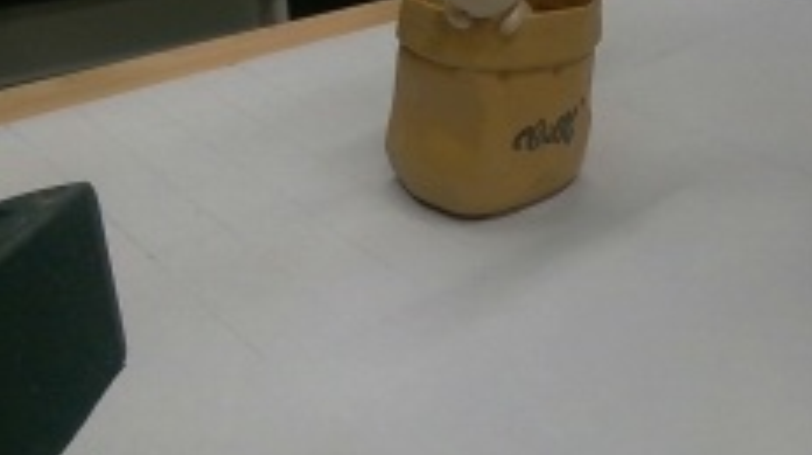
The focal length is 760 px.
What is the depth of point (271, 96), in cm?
39.4
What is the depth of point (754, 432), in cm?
20.9
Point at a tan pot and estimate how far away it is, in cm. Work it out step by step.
Location: (495, 92)
Edge pixels: (395, 81), (590, 100)
Span in the image = sqrt((590 - 395)^2 + (100 - 81)^2) = 196 px
Real span: about 7.6 cm
Distance = focal length * real span / span in the image = 760 * 7.6 / 196 = 29.5 cm
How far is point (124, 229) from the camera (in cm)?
28.5
